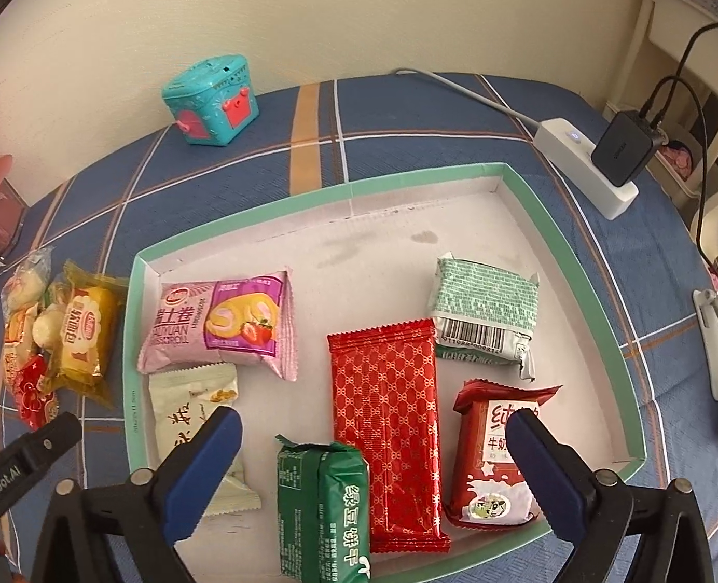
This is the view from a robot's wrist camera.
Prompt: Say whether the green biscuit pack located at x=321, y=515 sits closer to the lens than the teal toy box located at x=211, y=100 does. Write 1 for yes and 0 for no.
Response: 1

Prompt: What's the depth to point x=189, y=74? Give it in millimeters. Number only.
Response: 241

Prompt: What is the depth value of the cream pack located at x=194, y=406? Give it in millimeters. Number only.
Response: 156

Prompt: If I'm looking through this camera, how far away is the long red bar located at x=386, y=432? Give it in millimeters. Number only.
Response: 145

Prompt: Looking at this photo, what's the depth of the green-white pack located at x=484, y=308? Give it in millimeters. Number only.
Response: 162

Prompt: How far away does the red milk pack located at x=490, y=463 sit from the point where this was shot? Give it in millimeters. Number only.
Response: 127

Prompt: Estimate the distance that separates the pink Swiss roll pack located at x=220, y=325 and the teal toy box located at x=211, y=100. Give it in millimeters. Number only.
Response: 240

